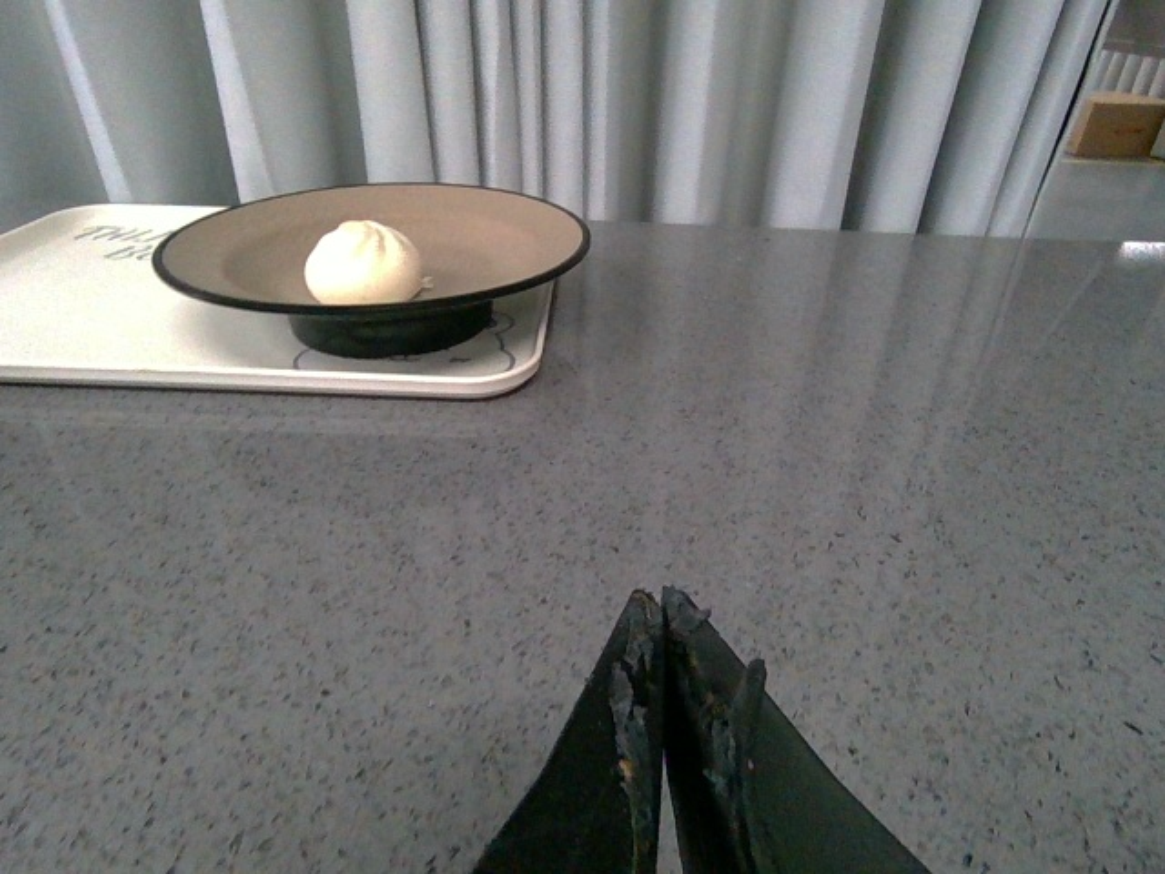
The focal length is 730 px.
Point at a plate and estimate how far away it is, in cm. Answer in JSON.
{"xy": [492, 244], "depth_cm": 45.2}
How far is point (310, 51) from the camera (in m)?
0.57
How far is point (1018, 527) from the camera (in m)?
0.28
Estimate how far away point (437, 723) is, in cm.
19.6
